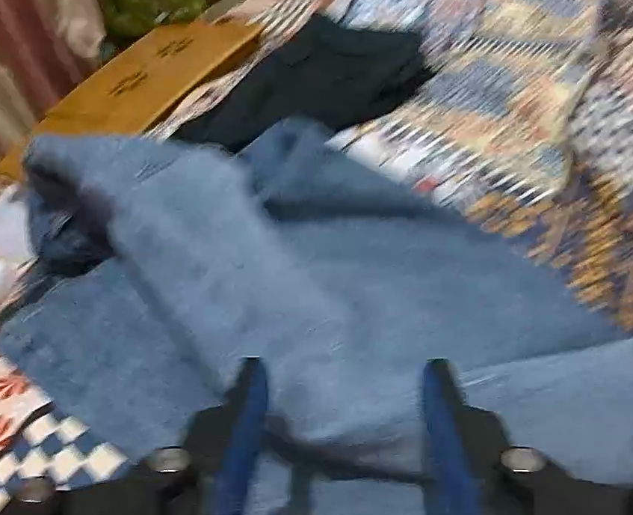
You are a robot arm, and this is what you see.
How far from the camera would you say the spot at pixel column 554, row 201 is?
0.306 m
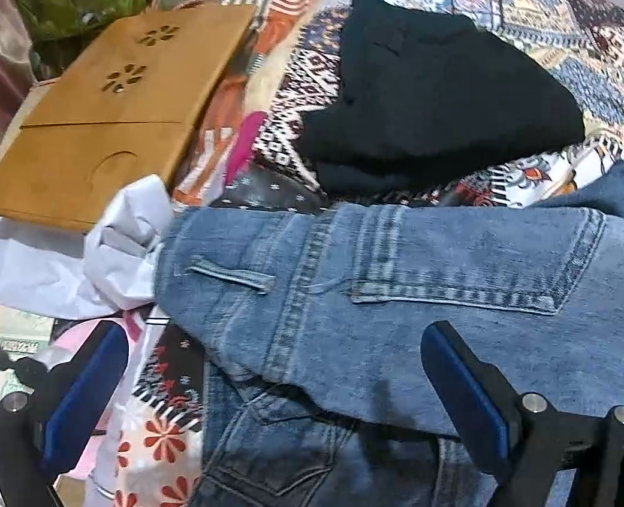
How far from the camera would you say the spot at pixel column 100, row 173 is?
0.378 m
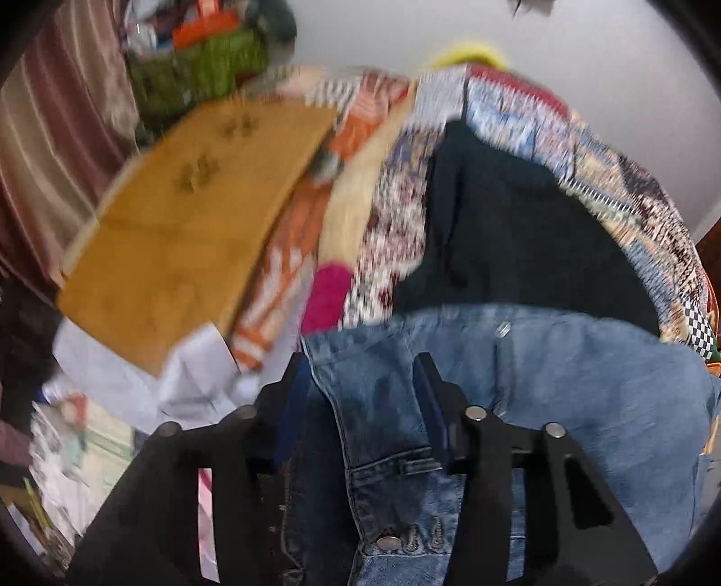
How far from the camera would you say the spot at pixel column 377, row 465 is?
0.136 m
